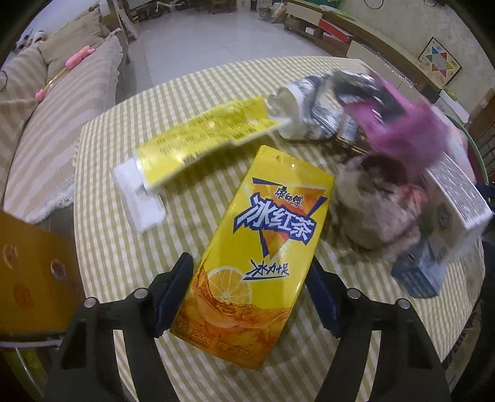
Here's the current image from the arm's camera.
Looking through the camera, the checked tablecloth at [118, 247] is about 13.1 centimeters away.
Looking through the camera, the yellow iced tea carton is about 10.0 centimeters away.
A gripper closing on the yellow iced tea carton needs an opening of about 5.6 centimeters.
